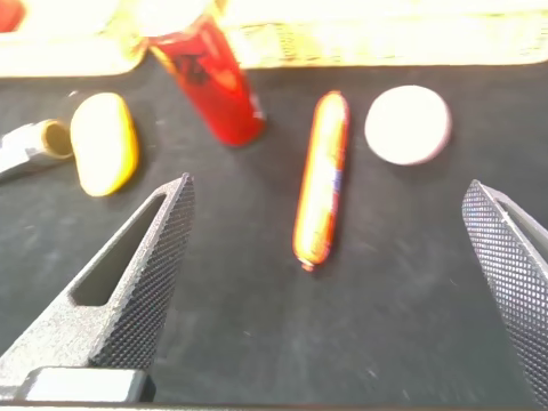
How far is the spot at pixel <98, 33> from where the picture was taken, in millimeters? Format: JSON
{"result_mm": 433}

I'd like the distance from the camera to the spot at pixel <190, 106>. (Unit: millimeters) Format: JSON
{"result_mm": 430}

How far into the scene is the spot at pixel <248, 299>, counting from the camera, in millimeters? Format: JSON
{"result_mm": 322}

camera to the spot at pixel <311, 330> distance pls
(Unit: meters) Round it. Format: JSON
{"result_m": 0.30}

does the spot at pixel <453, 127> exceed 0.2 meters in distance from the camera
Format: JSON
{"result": true}

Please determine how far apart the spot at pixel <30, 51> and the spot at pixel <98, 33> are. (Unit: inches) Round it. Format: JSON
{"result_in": 5}

